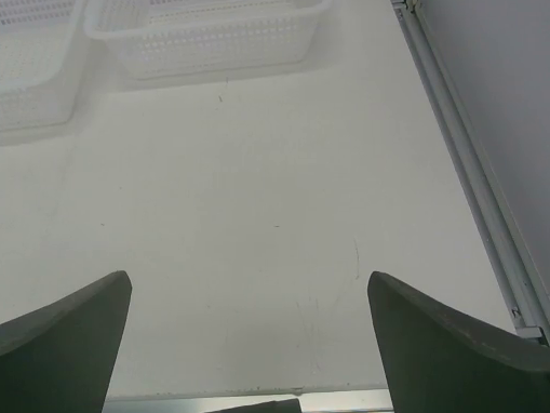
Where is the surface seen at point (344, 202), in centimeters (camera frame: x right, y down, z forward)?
(8.1, -0.4, 50.2)

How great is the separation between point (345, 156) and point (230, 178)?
148mm

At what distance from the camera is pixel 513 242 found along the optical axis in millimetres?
475

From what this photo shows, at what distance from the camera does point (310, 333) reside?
414 millimetres

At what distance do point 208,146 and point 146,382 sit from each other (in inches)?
12.15

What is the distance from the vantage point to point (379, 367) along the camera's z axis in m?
0.392

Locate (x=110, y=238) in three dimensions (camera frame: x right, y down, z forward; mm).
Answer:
(-197, 38, 492)

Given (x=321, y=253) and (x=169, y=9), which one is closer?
(x=321, y=253)

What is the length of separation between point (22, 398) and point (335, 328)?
36.7cm

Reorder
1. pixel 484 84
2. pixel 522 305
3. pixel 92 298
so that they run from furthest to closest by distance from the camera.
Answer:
pixel 484 84 → pixel 522 305 → pixel 92 298

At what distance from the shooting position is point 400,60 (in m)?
0.647

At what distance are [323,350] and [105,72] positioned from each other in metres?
0.554

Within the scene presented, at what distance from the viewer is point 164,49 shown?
59.6cm

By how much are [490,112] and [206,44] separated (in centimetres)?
38.7

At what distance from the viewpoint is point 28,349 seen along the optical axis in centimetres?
7.9

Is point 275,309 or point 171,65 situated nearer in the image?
point 275,309

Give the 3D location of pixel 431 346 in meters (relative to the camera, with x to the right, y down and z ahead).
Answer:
(0.036, 0.032, 0.098)

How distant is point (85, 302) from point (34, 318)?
0.016 metres

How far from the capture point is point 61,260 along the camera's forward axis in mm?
478

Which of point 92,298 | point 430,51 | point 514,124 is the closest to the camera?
point 92,298

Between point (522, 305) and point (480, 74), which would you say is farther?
point (480, 74)

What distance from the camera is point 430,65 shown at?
65.7 centimetres

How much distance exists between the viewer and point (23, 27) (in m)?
0.752
